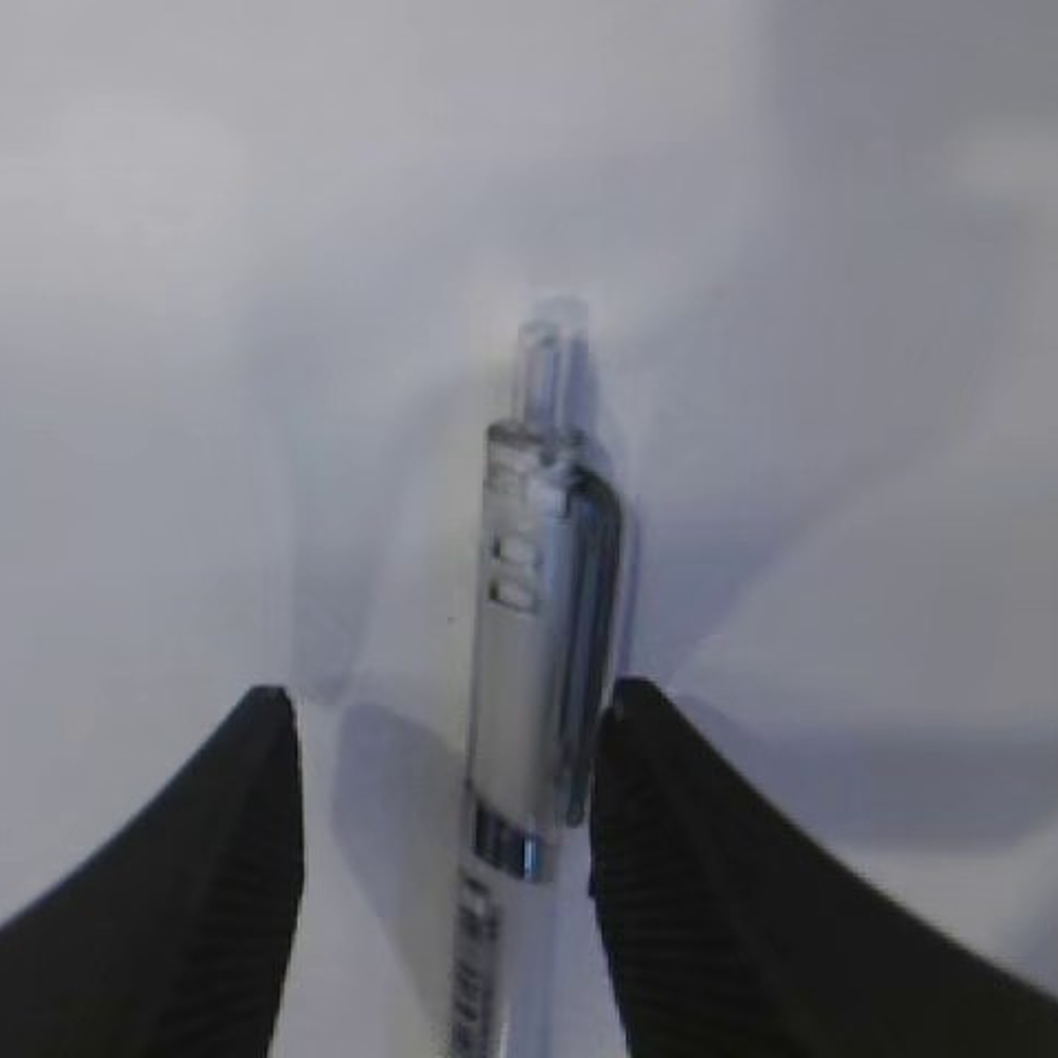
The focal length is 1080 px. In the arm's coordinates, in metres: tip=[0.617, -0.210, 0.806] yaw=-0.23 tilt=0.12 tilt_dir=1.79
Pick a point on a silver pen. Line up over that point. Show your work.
Silver pen: pixel (532, 730)
Going straight down, the gripper lands at: (444, 670)
Gap right in the picture: about 0.010 m
Gap up in the picture: about -0.002 m
Picture right, in the arm's axes = (cos(yaw), sin(yaw)) = (cos(-0.23), sin(-0.23)) = (0.974, -0.228)
Picture up, in the arm's axes = (-sin(yaw), cos(yaw)) = (0.228, 0.974)
Move = gap right * picture right + gap up * picture up = 0.010 * (0.974, -0.228) + (-0.002) * (0.228, 0.974) = (0.009, -0.004) m
Target = tip + move = (0.617, -0.210) + (0.009, -0.004) = (0.626, -0.214) m
Length of the move = sqrt(0.009^2 + (-0.004)^2) = 0.010 m
Lined up before the move (within 0.02 m)? 0.010 < 0.02, so yes
